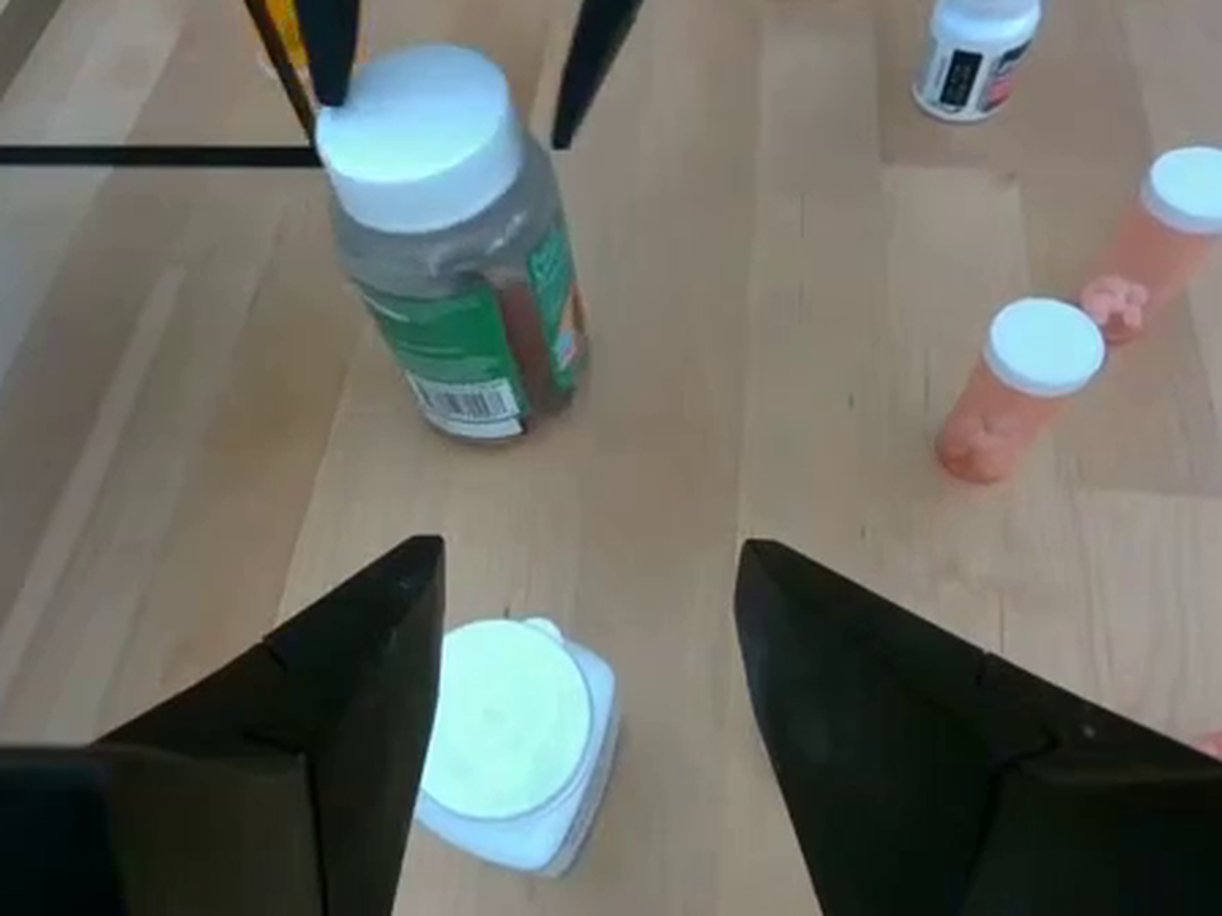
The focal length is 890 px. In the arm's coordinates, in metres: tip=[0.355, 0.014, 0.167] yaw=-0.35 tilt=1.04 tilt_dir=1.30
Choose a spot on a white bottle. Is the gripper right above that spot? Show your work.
White bottle: at (507, 734)
Going straight down, the gripper lands at: (637, 891)
Offset right in the picture ~ -0.022 m
Offset up in the picture ~ 0.012 m
Picture right, in the arm's axes = (cos(yaw), sin(yaw)) = (cos(-0.35), sin(-0.35)) = (0.939, -0.343)
Picture up, in the arm's axes = (-sin(yaw), cos(yaw)) = (0.343, 0.939)
Move = offset right * picture right + offset up * picture up = -0.022 * (0.939, -0.343) + 0.012 * (0.343, 0.939) = (-0.017, 0.019) m
New position = tip + move = (0.355, 0.014) + (-0.017, 0.019) = (0.338, 0.033) m
Length of the move = sqrt((-0.017)**2 + 0.019**2) = 0.025 m
Lined up (within 0.02 m)? 0.025 >= 0.02, so no
